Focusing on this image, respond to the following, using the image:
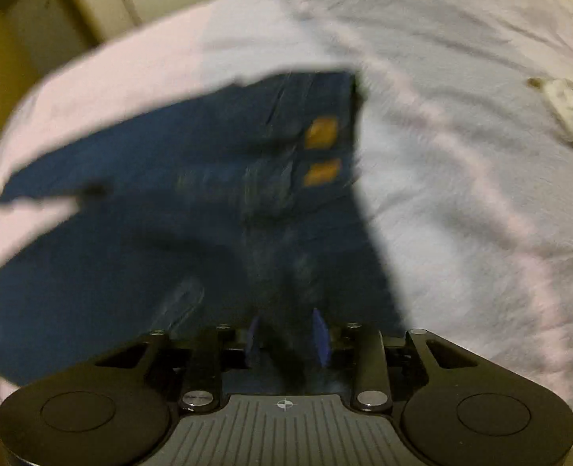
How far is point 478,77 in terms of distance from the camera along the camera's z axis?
0.963 ft

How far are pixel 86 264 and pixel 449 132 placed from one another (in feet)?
1.269

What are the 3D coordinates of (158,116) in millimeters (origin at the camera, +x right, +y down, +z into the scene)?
(-181, -167, 370)

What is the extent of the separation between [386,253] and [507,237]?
9.8 cm

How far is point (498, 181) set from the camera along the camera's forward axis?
0.673ft

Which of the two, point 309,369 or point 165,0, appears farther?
point 165,0

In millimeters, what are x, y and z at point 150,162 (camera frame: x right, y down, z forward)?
(-153, -80, 303)

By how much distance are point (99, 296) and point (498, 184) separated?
14.40 inches

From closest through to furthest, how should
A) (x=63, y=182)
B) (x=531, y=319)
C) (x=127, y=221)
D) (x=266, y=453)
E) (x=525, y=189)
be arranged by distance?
(x=266, y=453) < (x=531, y=319) < (x=525, y=189) < (x=127, y=221) < (x=63, y=182)

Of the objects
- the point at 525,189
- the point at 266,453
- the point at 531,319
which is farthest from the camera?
the point at 525,189

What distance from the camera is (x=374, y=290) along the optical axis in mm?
184

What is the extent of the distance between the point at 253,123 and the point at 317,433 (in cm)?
28.0

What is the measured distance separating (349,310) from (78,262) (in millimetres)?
267

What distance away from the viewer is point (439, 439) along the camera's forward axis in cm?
4.0

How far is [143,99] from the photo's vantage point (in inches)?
18.62

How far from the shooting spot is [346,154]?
9.94 inches

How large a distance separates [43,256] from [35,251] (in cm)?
2.6

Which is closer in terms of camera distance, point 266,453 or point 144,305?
point 266,453

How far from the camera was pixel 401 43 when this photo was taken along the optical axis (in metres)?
0.372

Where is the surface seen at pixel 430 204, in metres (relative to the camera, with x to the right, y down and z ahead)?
(0.112, -0.023, 0.212)

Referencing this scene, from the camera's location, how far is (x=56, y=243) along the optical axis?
274mm

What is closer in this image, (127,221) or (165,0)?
(127,221)

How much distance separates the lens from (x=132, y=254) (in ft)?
0.785
